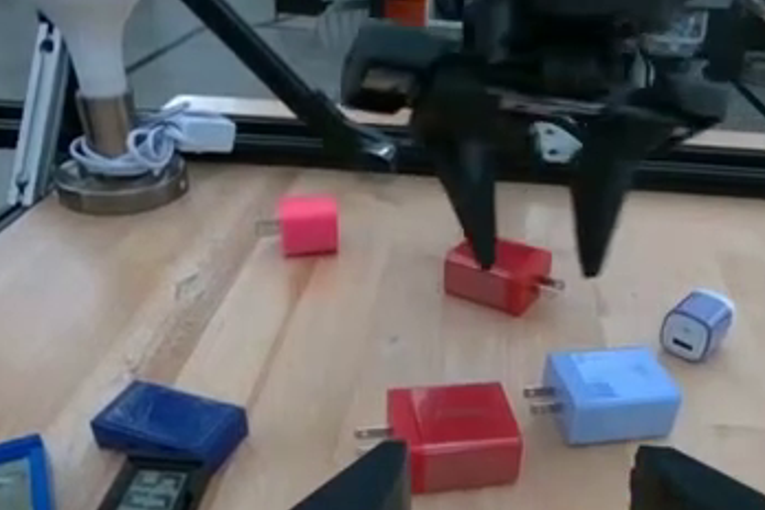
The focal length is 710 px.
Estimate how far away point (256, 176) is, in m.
0.601
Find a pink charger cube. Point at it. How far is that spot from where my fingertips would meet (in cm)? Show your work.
Where the fingertips would meet: pixel (520, 469), depth ≈ 10.9 cm
Pink charger cube: pixel (306, 214), depth ≈ 47.9 cm
Forward = object depth - fingertip depth = 47.9 - 10.9 = 37.0 cm
Right of the fingertips ≈ -10.8 cm
Down from the fingertips ≈ -10.8 cm
Total distance = √(forward² + right² + down²) = √(37.0² + (-10.8)² + (-10.8)²) = 40.0 cm
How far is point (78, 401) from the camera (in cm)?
35.7
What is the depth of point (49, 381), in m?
0.368
